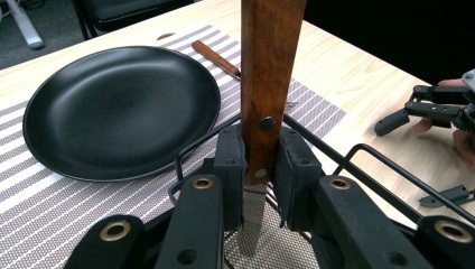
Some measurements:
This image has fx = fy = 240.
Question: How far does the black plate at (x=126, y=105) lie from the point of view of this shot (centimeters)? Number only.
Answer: 29.8

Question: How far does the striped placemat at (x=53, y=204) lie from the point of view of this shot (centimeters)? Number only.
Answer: 22.7

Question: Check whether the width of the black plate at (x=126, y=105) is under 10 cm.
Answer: no

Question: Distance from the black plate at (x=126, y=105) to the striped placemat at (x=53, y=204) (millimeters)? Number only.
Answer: 129

